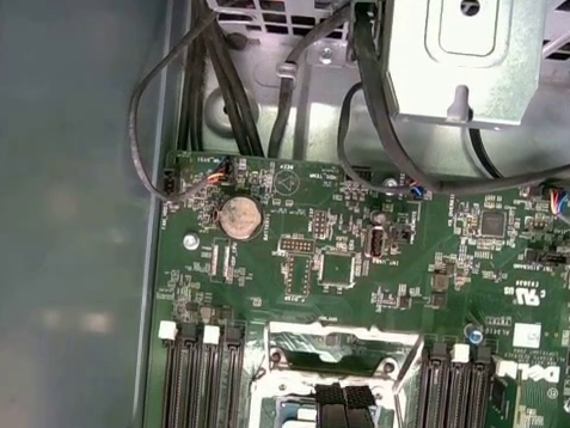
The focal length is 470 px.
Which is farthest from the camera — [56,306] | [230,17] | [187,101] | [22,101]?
[187,101]

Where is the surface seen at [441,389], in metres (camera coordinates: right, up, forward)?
(0.076, -0.085, 0.224)

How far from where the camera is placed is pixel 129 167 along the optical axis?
202mm

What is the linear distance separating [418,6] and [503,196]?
117mm

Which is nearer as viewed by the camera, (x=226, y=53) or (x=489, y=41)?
(x=489, y=41)

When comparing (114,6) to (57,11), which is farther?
(114,6)

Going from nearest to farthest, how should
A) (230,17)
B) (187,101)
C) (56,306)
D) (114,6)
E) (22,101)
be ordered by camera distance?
(22,101) < (56,306) < (114,6) < (230,17) < (187,101)

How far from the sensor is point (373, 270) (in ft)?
0.75

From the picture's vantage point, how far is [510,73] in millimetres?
144

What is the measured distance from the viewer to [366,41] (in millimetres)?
159

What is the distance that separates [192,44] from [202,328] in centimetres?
14.4

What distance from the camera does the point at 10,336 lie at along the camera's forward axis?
0.431ft

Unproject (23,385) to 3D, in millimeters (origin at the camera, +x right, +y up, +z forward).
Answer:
(-75, -49, 139)

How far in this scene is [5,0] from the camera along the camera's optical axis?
119 mm

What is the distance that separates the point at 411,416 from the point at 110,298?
15.1 centimetres

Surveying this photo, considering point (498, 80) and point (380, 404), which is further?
point (380, 404)

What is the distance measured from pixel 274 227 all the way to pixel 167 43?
0.328 ft

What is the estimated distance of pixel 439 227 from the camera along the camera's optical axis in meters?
0.23

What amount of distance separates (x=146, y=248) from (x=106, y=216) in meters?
0.05

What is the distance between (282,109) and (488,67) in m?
0.12

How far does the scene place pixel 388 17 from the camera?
0.498ft

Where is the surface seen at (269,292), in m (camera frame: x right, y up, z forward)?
(-0.007, -0.038, 0.233)

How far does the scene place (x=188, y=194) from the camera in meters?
0.22
